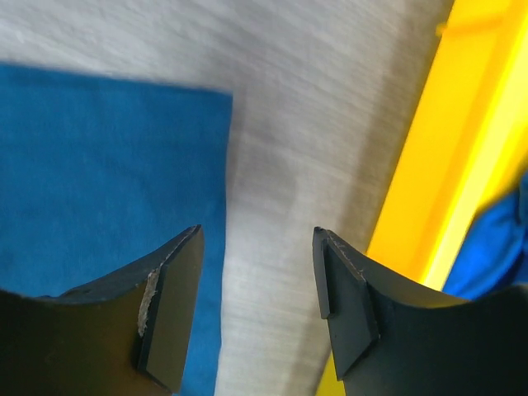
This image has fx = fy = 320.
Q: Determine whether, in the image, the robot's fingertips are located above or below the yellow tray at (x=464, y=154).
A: below
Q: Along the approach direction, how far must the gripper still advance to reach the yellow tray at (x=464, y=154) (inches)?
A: approximately 0.7 inches
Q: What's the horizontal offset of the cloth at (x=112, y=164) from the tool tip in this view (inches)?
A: left: 2.7 inches
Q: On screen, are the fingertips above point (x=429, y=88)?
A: no
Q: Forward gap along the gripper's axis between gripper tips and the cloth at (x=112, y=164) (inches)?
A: approximately 1.1 inches
